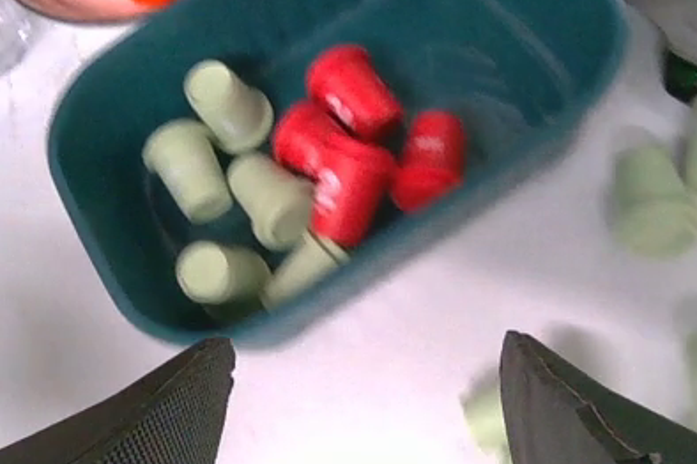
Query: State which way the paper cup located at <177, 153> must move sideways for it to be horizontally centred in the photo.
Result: right
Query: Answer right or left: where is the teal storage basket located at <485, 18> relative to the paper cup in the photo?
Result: right
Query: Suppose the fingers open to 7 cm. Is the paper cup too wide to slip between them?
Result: No
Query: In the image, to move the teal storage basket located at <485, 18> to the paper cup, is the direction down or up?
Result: down
